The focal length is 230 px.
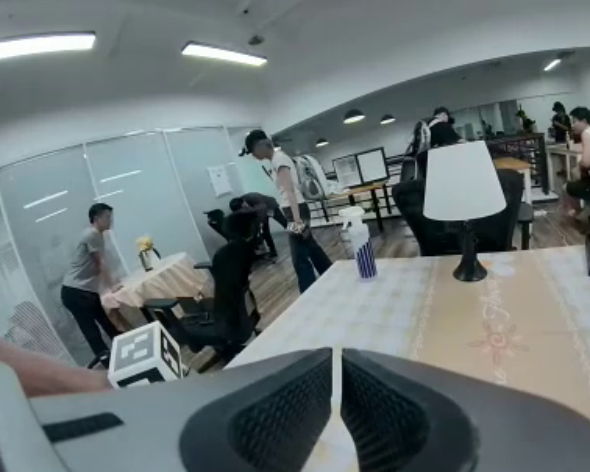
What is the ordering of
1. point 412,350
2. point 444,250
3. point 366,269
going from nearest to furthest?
point 412,350 < point 366,269 < point 444,250

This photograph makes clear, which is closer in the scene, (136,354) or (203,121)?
(136,354)

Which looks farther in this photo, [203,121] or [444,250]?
[203,121]

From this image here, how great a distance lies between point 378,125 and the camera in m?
4.499

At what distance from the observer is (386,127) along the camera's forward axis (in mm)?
4414

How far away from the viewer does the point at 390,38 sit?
2660 millimetres

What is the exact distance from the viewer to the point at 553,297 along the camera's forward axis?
324mm

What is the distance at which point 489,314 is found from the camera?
1.270 ft

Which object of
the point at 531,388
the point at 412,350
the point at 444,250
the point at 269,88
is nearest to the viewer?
the point at 531,388

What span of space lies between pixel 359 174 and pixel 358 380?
3291mm

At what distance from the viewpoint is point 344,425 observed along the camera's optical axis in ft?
1.016

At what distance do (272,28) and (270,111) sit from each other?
1.554 m

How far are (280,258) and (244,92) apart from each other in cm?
322.9

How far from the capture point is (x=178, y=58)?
10.166 feet

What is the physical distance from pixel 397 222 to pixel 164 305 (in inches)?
131.19

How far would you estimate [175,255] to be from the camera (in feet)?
8.306

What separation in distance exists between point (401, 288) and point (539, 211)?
3096 mm

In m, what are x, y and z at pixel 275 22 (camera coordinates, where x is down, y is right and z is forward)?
(-3.368, -0.450, 3.050)

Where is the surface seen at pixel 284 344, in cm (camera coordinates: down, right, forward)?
(27.1, -3.1, 56.8)

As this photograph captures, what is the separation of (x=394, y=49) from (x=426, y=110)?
1.594 meters

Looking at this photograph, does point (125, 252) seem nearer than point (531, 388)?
No

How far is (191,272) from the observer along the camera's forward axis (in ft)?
7.720

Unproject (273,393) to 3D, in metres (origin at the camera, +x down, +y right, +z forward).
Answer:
(0.050, -0.008, 0.069)
